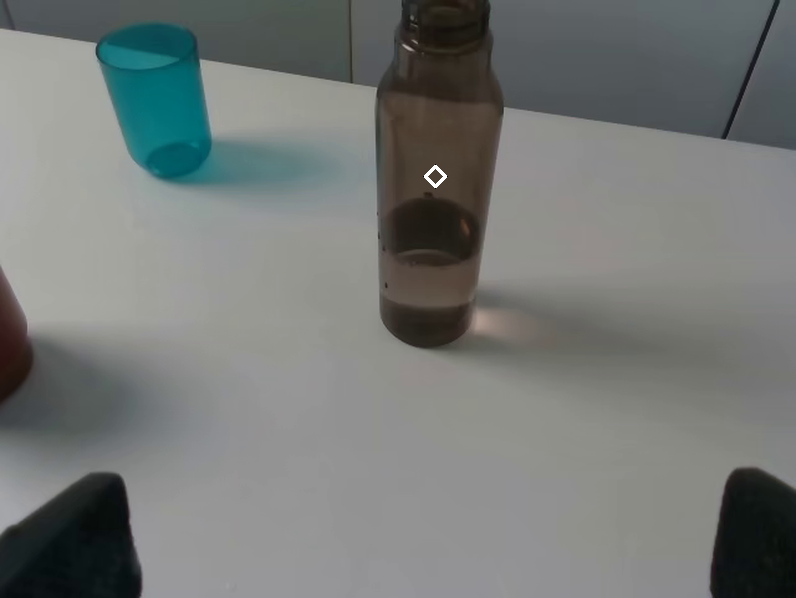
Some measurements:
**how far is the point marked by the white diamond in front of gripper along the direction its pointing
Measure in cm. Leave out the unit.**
26.7

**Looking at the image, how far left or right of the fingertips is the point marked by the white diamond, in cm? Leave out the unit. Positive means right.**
+2.3

